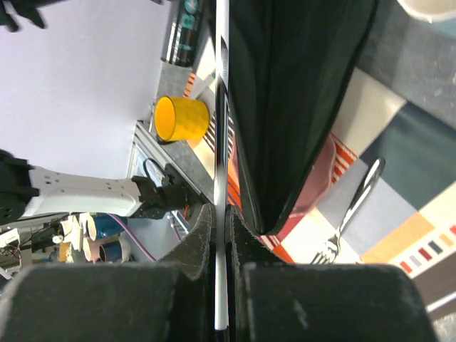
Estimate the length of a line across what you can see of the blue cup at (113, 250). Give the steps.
Physical size: about 7.0 cm
Edge pixels: (100, 252), (121, 250)
Size in pixels = sqrt((121 - 100)^2 + (252 - 250)^2) = 21 px
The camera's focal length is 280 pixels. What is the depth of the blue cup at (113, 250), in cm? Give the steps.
Distance = focal length * physical size / size in pixels = 280 * 7.0 / 21 = 93.3 cm
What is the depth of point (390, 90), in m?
0.324
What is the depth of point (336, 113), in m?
0.361
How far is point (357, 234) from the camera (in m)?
0.372
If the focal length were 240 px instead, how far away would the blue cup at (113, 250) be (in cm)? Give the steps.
Distance = focal length * physical size / size in pixels = 240 * 7.0 / 21 = 80.0 cm
